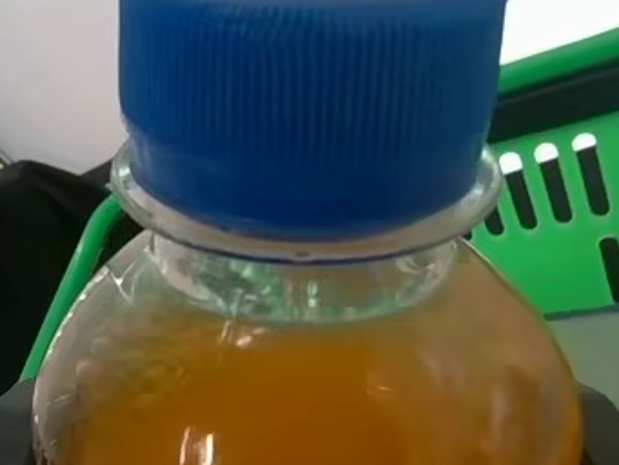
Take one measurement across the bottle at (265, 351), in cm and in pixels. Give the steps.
True size: about 5.2 cm
Opposite edges: (49, 351), (558, 351)
Apparent size = 558 - 49 = 509 px
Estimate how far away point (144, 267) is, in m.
0.070
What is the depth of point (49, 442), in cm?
6.9
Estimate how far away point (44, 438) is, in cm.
7.0
